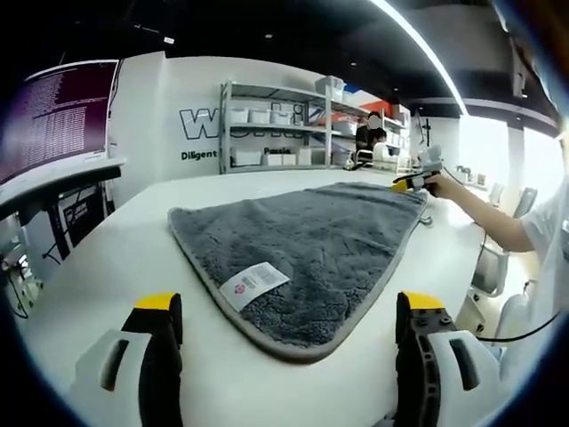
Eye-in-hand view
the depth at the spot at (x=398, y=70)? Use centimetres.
262.1 cm.
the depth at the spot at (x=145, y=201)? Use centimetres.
47.5 cm.
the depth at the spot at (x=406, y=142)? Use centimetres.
420.1 cm.
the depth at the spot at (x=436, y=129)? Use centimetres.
443.7 cm.
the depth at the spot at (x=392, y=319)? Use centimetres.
11.4 cm.
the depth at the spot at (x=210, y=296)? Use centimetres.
14.4 cm.
